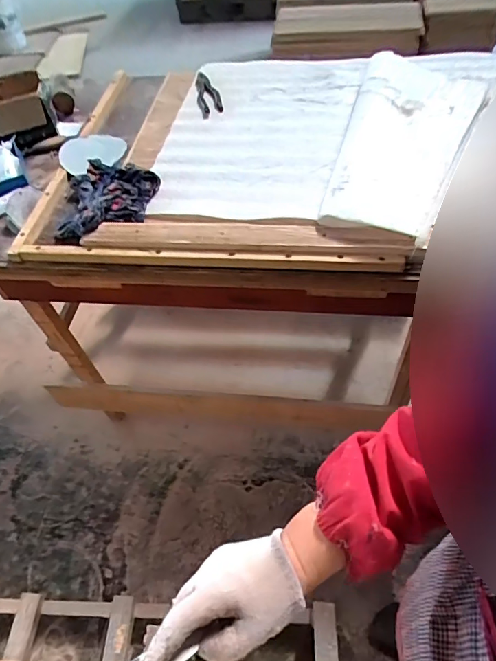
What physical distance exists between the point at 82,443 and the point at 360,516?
1.27 metres

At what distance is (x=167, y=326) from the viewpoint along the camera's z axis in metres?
1.65

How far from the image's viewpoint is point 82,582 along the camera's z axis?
4.013 feet

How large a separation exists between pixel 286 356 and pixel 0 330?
109.4 centimetres

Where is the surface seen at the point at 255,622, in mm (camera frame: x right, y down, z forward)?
(6, 241, 373)

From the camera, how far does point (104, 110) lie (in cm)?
109.0

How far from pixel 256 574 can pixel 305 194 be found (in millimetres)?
684

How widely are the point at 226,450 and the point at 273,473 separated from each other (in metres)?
0.17

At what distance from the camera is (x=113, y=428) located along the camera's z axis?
145.8 centimetres

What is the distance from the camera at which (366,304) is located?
2.679ft

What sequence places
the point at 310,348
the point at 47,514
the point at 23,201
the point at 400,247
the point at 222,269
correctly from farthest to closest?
the point at 310,348 > the point at 47,514 > the point at 23,201 > the point at 222,269 > the point at 400,247

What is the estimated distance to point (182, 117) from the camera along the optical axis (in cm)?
102.9

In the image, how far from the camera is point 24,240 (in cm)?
84.1

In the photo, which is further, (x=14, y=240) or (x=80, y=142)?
(x=80, y=142)

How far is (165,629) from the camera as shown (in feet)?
1.22

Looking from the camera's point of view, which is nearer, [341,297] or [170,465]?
[341,297]

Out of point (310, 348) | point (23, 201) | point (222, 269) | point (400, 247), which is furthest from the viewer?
point (310, 348)

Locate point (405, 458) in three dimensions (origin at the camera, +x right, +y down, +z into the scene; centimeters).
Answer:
(13.1, 10.6, 37.4)

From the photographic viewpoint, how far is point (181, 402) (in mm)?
1250

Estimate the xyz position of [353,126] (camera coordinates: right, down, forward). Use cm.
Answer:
(20.3, -39.1, 86.7)

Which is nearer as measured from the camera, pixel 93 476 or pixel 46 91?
pixel 46 91

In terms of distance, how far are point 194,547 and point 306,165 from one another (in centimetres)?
102.6

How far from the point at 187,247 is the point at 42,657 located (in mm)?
1098
